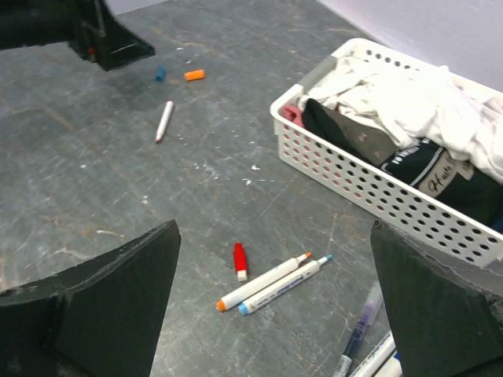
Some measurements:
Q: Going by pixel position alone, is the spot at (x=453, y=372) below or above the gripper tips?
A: Below
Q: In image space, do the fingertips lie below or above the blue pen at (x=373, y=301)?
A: Above
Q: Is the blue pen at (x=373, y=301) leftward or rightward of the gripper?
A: Right
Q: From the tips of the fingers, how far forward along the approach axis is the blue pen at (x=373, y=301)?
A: 46 millimeters
